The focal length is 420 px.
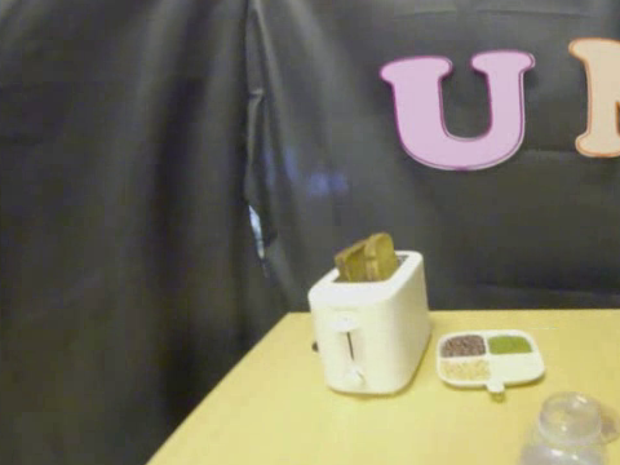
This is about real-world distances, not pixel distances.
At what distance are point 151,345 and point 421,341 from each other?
19.67 inches

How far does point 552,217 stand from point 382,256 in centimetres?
43.4

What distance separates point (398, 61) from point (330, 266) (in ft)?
1.804

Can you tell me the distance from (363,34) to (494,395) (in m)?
0.887

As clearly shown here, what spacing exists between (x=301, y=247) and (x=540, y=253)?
53.3cm

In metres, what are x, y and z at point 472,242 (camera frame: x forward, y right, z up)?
(0.844, 0.336, -0.017)

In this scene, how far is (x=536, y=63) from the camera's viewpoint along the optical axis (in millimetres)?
736

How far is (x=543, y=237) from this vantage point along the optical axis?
78.0 cm

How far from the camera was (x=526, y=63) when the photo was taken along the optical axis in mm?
745

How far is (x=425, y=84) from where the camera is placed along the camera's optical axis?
0.839 m

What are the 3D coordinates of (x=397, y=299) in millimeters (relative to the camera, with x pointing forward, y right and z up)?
(496, 104, -92)

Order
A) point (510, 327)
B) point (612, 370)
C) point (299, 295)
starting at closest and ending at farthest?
point (612, 370)
point (510, 327)
point (299, 295)

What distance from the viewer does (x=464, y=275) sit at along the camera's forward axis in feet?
2.826

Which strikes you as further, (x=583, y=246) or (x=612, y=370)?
(x=583, y=246)

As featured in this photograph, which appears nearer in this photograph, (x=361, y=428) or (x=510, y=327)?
(x=361, y=428)

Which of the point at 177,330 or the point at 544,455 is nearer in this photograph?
the point at 544,455

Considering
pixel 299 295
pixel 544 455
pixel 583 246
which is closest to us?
pixel 544 455

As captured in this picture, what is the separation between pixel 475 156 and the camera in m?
0.814

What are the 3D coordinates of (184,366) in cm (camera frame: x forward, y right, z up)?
(79.0, -26.7, -27.8)

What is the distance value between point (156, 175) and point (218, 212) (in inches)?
7.15

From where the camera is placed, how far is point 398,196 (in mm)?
893

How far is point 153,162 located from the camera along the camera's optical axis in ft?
2.543

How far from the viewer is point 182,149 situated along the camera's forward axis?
2.733ft
